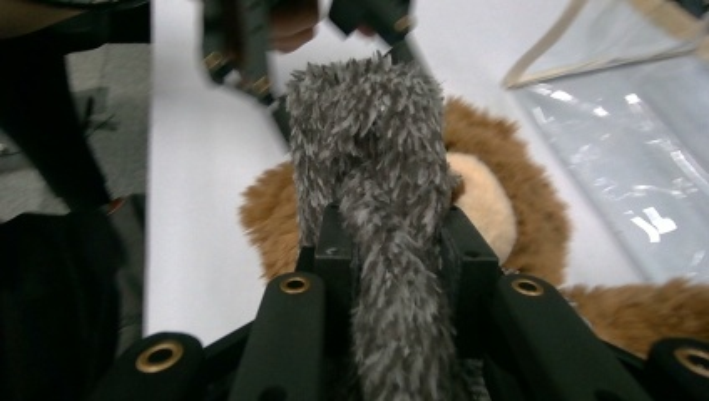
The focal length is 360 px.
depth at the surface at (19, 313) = 24 centimetres
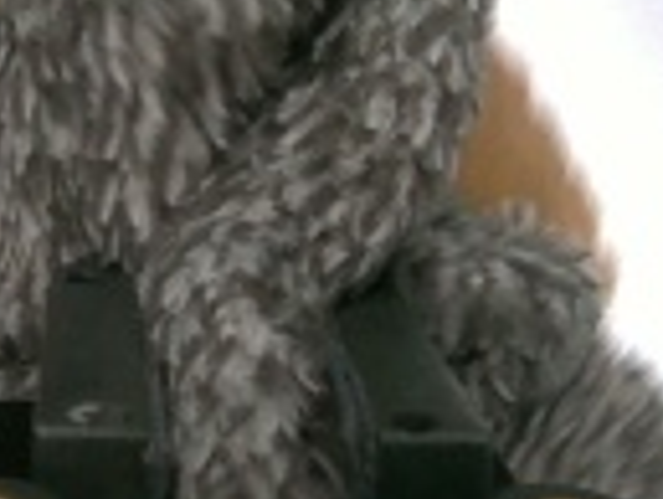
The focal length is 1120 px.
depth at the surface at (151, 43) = 10 centimetres
